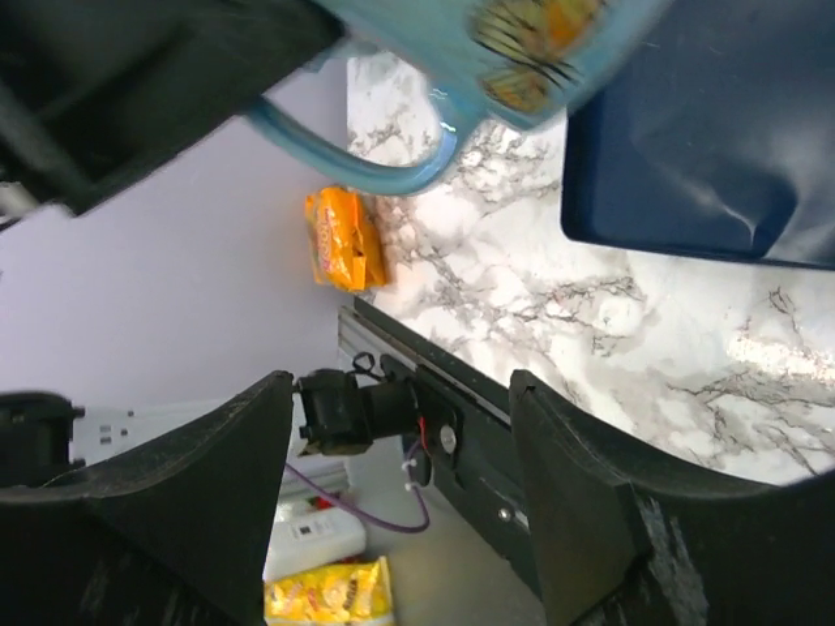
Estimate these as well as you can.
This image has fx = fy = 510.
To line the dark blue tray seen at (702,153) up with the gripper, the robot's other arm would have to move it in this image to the left.
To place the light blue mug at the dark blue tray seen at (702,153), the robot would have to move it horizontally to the right in the image.
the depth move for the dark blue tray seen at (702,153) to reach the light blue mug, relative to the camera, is closer
